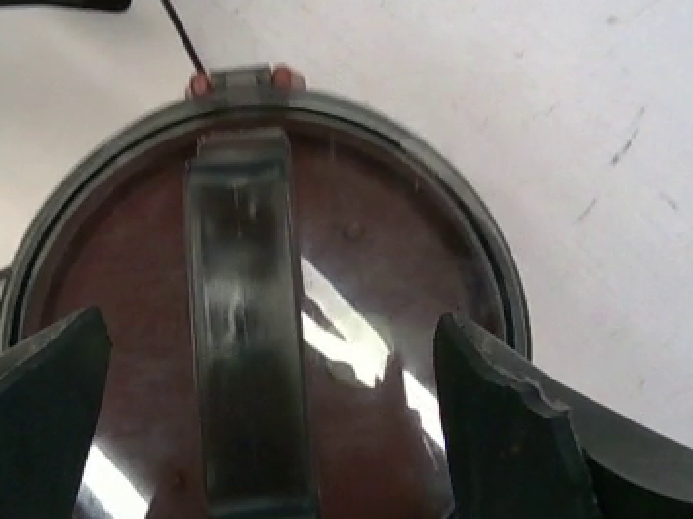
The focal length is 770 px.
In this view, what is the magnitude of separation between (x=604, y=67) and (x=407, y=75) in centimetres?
9.8

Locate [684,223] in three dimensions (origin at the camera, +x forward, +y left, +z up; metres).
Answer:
(0.367, -0.158, 0.017)

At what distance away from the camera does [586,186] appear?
37.0 centimetres

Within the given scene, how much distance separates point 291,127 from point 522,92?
0.200m

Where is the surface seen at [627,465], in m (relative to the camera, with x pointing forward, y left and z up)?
(0.078, -0.028, -0.020)

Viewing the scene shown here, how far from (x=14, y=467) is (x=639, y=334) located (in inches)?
12.24

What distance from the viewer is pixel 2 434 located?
9.6cm

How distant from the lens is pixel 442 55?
1.259ft

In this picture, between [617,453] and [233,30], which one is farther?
[233,30]

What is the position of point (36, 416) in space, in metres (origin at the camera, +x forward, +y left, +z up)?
(0.108, 0.045, -0.023)

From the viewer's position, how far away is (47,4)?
233 millimetres

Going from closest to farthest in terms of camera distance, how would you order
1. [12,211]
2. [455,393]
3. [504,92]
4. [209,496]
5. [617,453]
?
[617,453]
[455,393]
[209,496]
[12,211]
[504,92]

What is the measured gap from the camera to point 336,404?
201 mm

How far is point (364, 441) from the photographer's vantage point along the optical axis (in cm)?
20.0

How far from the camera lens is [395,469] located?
0.200 meters

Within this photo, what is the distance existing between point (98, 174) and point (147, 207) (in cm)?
1.6

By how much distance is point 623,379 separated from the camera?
35.1 cm

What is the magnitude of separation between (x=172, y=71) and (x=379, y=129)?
19.8 cm

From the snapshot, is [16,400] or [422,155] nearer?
[16,400]

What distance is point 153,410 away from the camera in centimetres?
20.1

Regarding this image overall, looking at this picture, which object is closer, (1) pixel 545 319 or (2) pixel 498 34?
(1) pixel 545 319

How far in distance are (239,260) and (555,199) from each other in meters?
0.248

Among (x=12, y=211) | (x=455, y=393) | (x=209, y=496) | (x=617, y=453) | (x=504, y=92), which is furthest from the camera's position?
(x=504, y=92)
